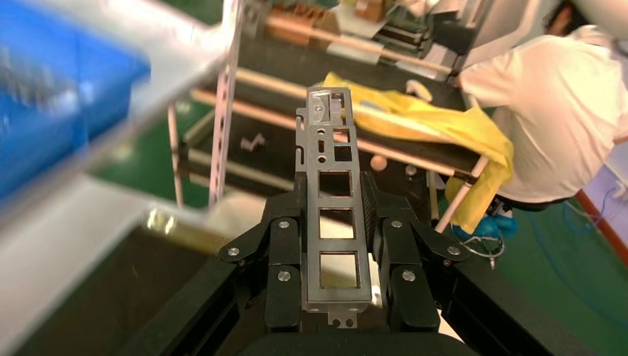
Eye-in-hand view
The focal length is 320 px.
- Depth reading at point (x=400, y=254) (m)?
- 0.1 metres.
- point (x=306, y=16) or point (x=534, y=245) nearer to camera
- Point (x=306, y=16).
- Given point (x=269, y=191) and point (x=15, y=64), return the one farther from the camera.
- Point (x=269, y=191).
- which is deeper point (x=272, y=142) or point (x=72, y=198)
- Point (x=272, y=142).
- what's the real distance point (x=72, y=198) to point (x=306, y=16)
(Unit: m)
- 1.4 metres.
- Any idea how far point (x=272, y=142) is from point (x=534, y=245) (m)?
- 1.8 metres.
